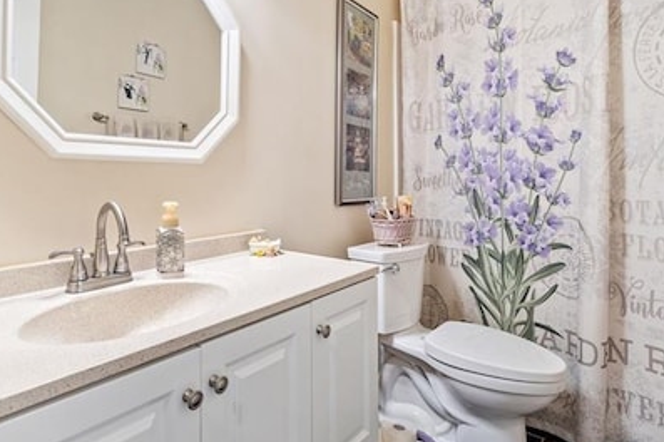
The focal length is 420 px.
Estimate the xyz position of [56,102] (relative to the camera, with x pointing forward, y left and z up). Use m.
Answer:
(0.94, 0.67, 0.29)

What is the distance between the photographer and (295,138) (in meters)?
1.65

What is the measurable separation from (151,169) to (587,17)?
5.68ft

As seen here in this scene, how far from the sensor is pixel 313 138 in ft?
5.72

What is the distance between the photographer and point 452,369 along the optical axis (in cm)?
157

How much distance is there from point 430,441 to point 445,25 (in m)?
1.79

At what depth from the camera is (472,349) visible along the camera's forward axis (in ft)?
5.26

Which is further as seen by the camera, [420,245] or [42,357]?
[420,245]

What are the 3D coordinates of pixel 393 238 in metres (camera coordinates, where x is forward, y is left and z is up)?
(1.84, -0.25, -0.07)

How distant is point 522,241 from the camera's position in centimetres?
191

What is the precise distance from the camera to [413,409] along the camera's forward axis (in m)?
1.87

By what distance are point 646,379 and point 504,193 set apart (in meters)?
0.84

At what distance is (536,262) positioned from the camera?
1.89 m

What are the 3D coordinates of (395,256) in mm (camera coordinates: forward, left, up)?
(1782, -251, -143)

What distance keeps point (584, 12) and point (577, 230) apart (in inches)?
33.6

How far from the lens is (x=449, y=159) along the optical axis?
2.06m

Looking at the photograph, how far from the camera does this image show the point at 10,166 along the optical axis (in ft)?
2.84

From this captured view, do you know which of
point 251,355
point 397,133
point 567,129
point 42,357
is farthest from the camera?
point 397,133

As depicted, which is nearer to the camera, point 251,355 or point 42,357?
point 42,357

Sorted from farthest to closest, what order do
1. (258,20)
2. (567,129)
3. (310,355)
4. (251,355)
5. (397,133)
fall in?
1. (397,133)
2. (567,129)
3. (258,20)
4. (310,355)
5. (251,355)

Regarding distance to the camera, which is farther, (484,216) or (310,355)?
(484,216)

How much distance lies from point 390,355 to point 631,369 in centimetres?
89

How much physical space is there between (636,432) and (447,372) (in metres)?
0.79
